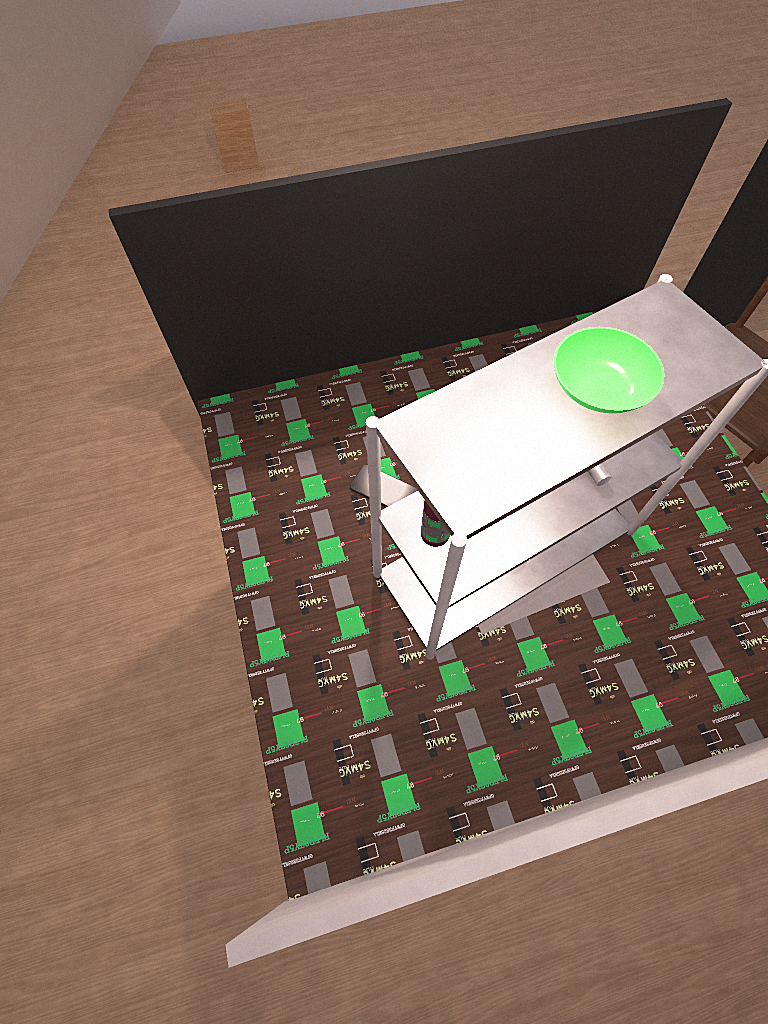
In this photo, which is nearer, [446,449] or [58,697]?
[446,449]

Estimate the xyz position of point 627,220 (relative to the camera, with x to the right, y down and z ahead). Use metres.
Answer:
(0.544, -0.651, 1.324)

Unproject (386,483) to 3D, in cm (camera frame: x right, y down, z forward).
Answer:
(0.5, -6.3, 130.5)

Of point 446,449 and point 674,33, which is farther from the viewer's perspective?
point 674,33

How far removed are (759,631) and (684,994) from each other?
121.0 cm

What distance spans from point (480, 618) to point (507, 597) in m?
0.071

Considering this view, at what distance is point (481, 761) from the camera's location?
3.434 feet

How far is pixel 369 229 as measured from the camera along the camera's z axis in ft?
3.791

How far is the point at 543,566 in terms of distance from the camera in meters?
1.204

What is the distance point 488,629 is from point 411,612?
0.154 metres

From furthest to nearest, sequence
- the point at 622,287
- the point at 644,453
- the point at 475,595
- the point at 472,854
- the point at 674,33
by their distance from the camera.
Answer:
the point at 674,33 → the point at 622,287 → the point at 475,595 → the point at 644,453 → the point at 472,854

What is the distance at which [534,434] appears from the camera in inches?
29.53

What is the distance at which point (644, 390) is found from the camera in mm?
760

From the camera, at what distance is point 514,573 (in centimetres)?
119.7

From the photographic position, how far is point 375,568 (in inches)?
45.97

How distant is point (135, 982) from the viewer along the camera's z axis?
1.657m

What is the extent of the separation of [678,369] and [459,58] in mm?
4260

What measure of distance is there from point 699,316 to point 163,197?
130.00 inches

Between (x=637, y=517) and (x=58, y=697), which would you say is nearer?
(x=637, y=517)

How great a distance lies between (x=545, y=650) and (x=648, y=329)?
0.608m

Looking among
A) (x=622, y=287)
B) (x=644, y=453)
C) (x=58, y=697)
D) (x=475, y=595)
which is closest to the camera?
(x=644, y=453)

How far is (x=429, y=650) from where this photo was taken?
1079mm

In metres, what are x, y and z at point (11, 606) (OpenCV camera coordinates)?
(-1.367, 0.347, 2.175)
